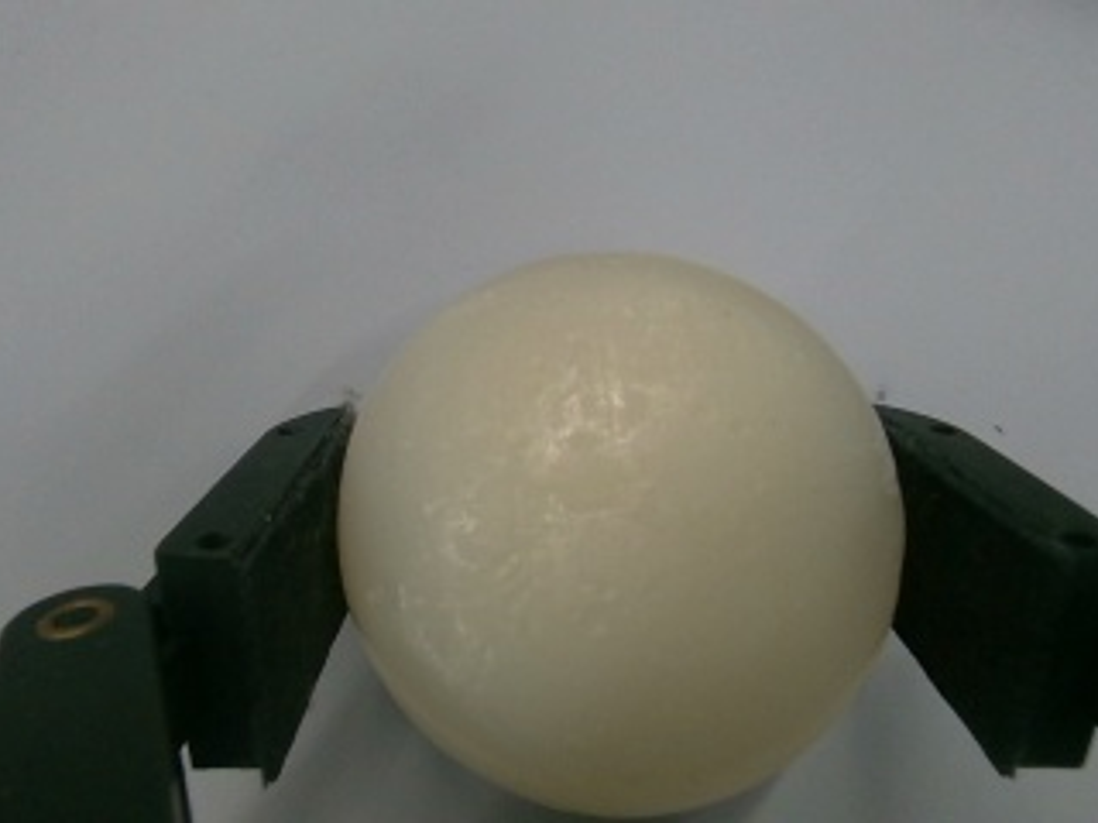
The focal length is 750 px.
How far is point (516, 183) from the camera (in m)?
0.14
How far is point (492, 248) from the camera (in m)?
0.14
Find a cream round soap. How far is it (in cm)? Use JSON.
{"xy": [622, 505], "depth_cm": 7.1}
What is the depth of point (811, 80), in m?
0.15
